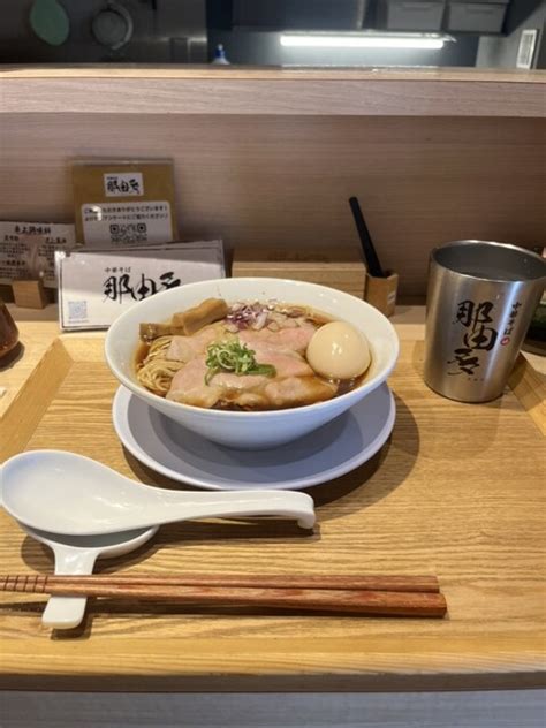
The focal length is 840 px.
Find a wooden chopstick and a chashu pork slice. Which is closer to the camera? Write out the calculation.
Wooden chopstick: pixel (274, 581), depth ≈ 46.7 cm
Chashu pork slice: pixel (251, 383), depth ≈ 54.2 cm
Depths: 46.7 < 54.2
Closer: wooden chopstick
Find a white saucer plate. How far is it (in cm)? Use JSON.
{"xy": [253, 464], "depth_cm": 53.8}
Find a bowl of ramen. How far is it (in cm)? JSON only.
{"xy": [252, 356], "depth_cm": 56.4}
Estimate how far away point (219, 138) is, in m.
0.70
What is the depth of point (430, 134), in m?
0.70
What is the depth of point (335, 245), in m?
0.76
